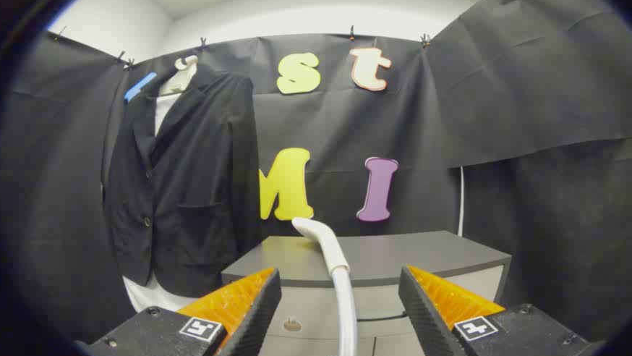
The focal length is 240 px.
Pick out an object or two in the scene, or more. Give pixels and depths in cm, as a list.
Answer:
- dark jacket [185, 183]: 46.3 cm
- grey desk [394, 255]: 41.6 cm

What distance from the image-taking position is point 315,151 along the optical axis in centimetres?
93.3

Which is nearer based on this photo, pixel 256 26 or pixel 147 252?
pixel 147 252

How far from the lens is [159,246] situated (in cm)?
42.3

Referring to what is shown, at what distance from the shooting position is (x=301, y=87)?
97.4 cm

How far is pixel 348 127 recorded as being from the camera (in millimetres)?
956

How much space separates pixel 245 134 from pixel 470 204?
2.884ft

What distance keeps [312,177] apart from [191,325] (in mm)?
873

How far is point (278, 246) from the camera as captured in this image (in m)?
0.52

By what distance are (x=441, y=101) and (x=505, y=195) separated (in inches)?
22.01

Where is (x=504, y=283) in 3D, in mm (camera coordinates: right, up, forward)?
(346, -227, 294)

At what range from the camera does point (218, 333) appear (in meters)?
0.06

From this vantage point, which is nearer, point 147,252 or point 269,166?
point 147,252

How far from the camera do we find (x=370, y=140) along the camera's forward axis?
0.97 metres

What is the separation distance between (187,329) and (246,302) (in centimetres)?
3.9

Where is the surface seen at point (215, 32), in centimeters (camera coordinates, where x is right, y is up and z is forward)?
(-61.6, 96.7, 103.7)

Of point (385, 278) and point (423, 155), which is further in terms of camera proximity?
point (423, 155)

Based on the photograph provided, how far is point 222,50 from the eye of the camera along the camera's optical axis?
100.3cm
